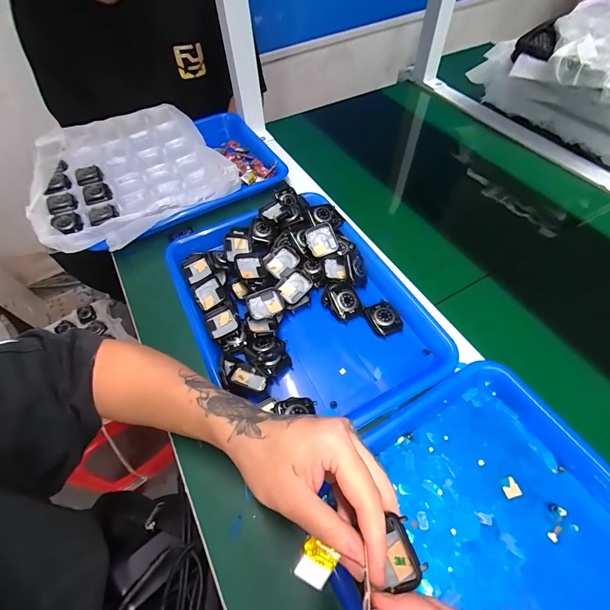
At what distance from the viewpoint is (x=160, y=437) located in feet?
2.770

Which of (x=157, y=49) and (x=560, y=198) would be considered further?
(x=157, y=49)

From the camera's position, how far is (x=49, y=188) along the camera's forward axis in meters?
0.494

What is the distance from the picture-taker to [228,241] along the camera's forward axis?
16.93 inches

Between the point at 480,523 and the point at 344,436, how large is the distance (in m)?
0.181

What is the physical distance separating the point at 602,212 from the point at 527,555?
68.3 centimetres

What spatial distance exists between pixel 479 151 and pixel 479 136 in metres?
0.032

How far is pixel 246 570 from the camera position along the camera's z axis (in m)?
0.283

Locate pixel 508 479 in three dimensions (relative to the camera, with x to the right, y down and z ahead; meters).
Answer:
(0.188, 0.161, 0.293)

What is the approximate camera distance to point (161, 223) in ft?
1.517

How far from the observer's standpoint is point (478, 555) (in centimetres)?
26.4

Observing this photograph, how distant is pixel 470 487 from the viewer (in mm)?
291

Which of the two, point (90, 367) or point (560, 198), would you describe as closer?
point (90, 367)

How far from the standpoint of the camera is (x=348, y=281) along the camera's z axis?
40.0cm

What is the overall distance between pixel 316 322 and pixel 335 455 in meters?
0.217

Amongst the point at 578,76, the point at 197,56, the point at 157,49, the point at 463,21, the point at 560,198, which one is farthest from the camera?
the point at 463,21

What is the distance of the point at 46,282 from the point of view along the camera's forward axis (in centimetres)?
123.9

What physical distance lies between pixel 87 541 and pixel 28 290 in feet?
4.299

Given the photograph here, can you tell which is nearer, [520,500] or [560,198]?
[520,500]

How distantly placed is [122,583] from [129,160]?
58.1 cm

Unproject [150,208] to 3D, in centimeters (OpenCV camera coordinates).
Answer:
(-21.9, -13.7, 45.3)

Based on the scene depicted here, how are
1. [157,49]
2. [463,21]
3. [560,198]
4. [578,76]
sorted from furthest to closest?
[463,21]
[157,49]
[560,198]
[578,76]

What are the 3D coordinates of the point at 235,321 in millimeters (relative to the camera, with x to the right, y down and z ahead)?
(-84, 20, 384)
